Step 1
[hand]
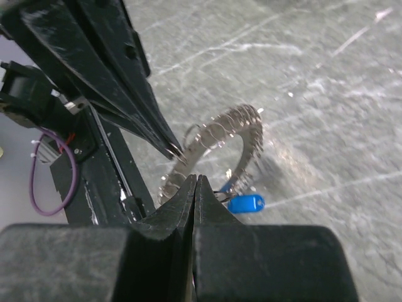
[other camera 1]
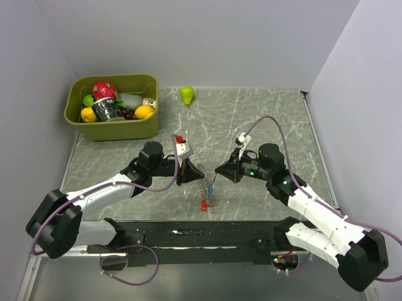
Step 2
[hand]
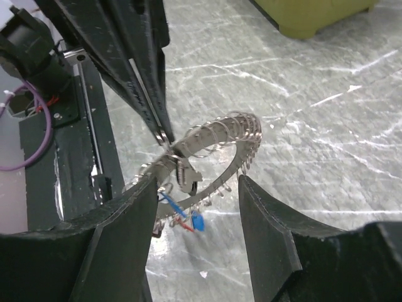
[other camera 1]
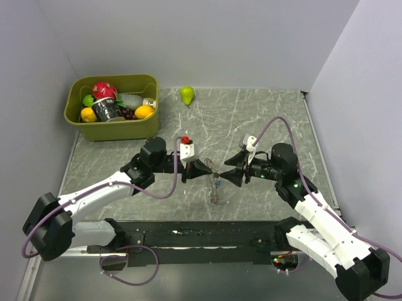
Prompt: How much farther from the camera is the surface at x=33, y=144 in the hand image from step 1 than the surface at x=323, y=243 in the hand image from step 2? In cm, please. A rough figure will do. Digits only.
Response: 49

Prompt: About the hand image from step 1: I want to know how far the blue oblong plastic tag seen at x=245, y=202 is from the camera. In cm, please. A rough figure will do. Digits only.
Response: 32

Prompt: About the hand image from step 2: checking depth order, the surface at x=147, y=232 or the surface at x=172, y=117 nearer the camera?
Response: surface at x=147, y=232

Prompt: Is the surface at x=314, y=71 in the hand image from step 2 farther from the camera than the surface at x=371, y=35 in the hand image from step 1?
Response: yep

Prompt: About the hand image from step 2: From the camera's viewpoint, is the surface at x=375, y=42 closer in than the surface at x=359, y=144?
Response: nope

